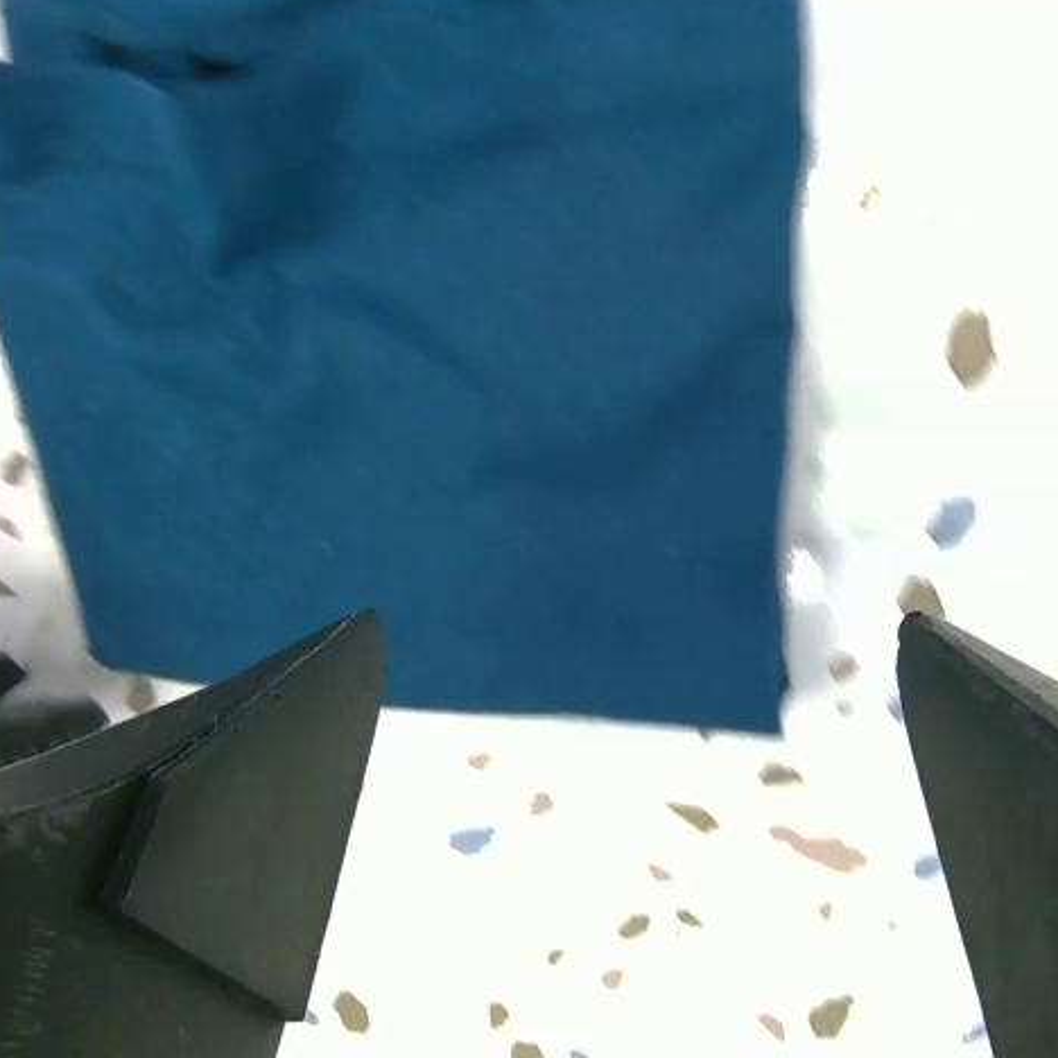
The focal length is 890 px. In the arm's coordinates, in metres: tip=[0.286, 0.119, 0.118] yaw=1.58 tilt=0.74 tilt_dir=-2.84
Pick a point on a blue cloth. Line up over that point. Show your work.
Blue cloth: pixel (389, 272)
Going straight down, the gripper lands at: (734, 532)
Error right in the picture ≈ -0.099 m
Error up in the picture ≈ 0.071 m
Picture right, in the arm's axes = (cos(yaw), sin(yaw)) = (cos(1.58), sin(1.58)) = (-0.009, 1.000)
Picture up, in the arm's axes = (-sin(yaw), cos(yaw)) = (-1.000, -0.009)
Move = error right × picture right + error up × picture up = -0.099 × (-0.009, 1.000) + 0.071 × (-1.000, -0.009) = (-0.070, -0.100) m
Target = tip + move = (0.286, 0.119) + (-0.070, -0.100) = (0.216, 0.019) m
Length of the move = √((-0.070)² + (-0.100)²) = 0.122 m
Already lined up (within 0.02 m)? 0.122 ≥ 0.02, so no
